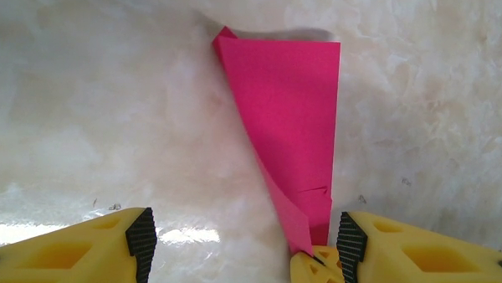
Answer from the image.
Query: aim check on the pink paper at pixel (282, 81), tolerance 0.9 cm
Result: Nope.
